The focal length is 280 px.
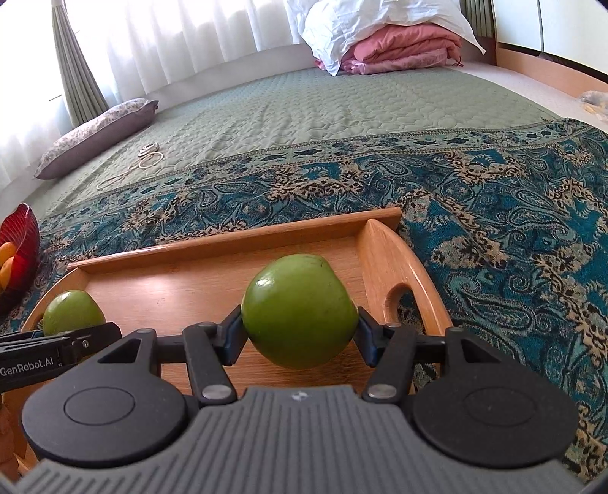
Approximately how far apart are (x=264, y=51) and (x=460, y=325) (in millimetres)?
1492

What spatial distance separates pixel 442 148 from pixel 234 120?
0.529 m

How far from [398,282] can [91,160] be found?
134.5 cm

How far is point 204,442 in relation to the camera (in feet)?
0.132

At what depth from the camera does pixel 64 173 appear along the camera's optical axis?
93.3cm

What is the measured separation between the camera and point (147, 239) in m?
0.307

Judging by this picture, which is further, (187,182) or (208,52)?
(208,52)

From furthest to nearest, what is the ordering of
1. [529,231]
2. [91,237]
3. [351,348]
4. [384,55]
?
[384,55], [91,237], [529,231], [351,348]

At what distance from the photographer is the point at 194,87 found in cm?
130.2

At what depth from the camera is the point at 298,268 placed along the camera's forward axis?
0.386 feet

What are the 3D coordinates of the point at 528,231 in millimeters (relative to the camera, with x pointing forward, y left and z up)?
(199, -209, 10)

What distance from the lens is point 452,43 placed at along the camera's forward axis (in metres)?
0.817

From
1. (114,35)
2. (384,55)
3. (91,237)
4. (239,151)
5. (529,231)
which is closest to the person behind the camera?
(529,231)

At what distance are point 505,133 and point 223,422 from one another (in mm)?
528

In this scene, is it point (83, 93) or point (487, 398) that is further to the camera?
point (83, 93)

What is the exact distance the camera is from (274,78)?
1186 millimetres

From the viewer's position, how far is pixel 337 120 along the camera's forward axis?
51.6cm

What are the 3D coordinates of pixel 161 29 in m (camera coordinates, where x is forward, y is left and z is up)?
(1.044, 0.732, 1.121)

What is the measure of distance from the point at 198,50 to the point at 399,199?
1447 millimetres

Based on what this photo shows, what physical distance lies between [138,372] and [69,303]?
0.162 m

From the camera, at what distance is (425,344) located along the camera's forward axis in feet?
0.273

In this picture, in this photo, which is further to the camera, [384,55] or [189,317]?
[384,55]

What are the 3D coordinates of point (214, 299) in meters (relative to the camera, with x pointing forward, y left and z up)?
(0.213, 0.068, -0.045)
